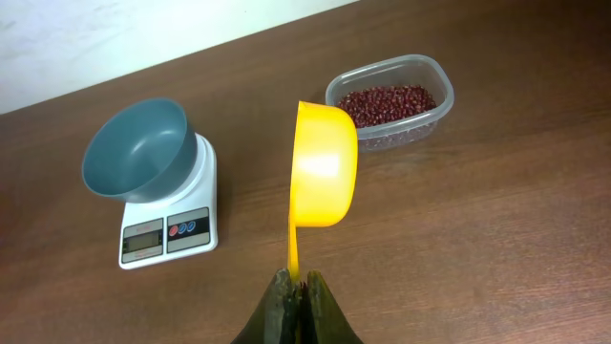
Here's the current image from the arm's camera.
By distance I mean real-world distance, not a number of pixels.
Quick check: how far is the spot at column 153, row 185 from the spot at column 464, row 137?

roughly 43.1 cm

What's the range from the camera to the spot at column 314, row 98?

54.4 cm from the camera.

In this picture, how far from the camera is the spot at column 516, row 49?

The spot at column 516, row 49 sits about 49.4 cm away.

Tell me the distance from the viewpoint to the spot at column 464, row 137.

It's 43.7 cm away.

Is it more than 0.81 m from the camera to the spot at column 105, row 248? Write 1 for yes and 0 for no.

0

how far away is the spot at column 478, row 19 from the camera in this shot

Maybe 54.8 cm.

